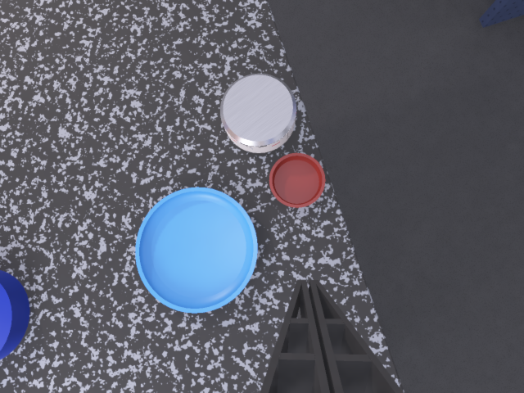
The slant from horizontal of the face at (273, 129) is 0°.
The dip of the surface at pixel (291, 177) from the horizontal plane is 0°.
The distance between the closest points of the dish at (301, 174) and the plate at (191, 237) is 3.6 cm.
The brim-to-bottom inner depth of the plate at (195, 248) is 1.1 cm.
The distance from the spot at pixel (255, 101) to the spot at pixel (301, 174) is 9.7 cm.
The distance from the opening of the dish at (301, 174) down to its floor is 1.0 cm.
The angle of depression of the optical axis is 81°.
